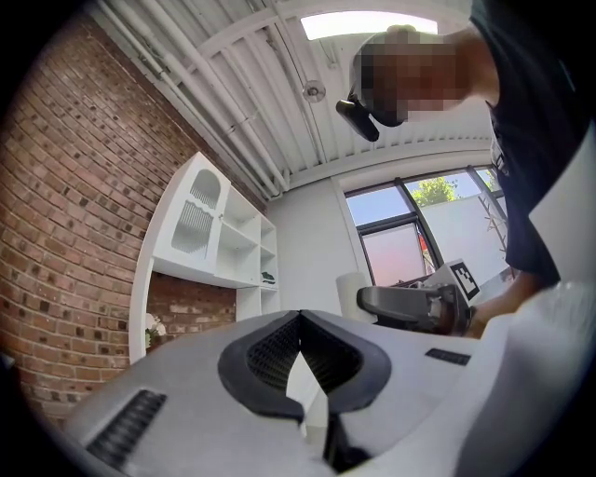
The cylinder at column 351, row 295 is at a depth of 0.15 meters.
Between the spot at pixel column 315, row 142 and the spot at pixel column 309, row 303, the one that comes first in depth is the spot at pixel column 309, row 303.
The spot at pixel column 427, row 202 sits 1.69 meters from the camera.
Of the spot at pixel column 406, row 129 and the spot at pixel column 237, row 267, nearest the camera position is the spot at pixel column 237, row 267.
